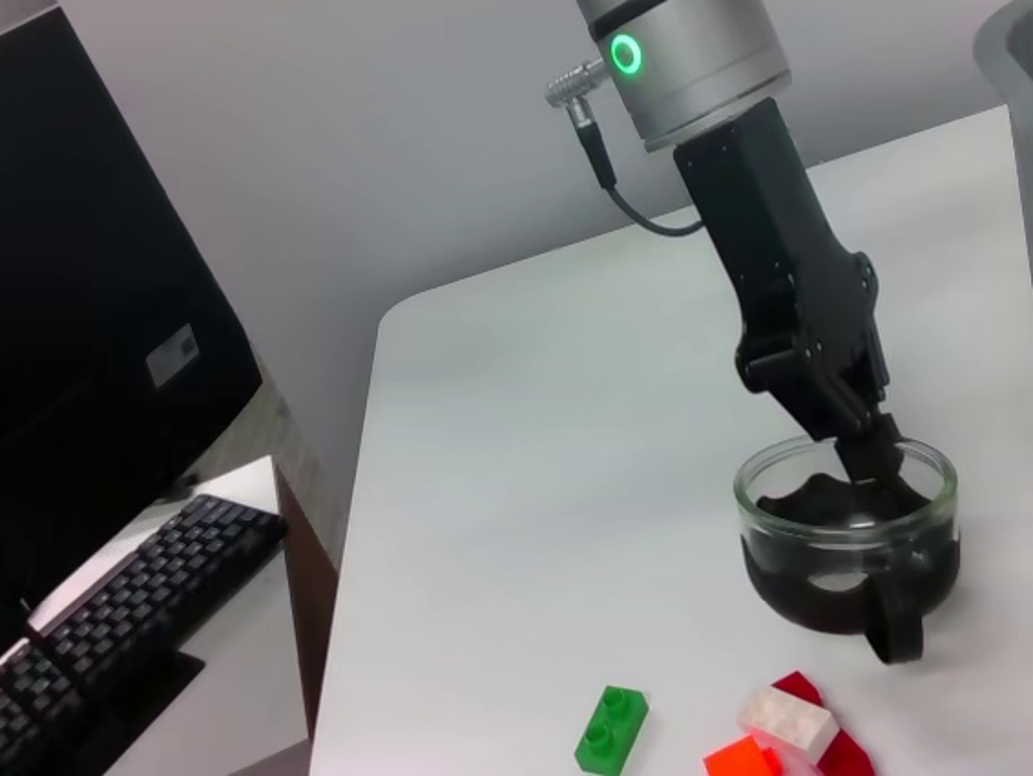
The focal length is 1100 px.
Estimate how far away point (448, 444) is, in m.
0.609
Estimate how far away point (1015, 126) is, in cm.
31.5
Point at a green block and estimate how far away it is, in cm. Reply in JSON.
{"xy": [610, 731], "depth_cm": 40.4}
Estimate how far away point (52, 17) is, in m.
0.759
